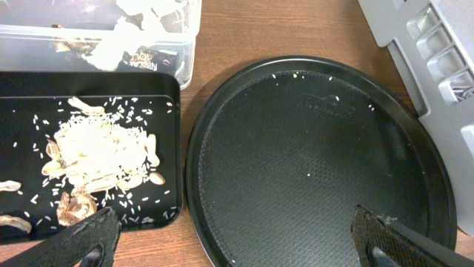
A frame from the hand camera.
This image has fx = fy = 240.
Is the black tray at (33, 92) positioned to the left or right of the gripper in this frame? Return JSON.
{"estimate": "left"}

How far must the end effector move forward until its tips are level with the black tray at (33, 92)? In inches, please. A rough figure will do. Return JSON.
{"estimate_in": 9}

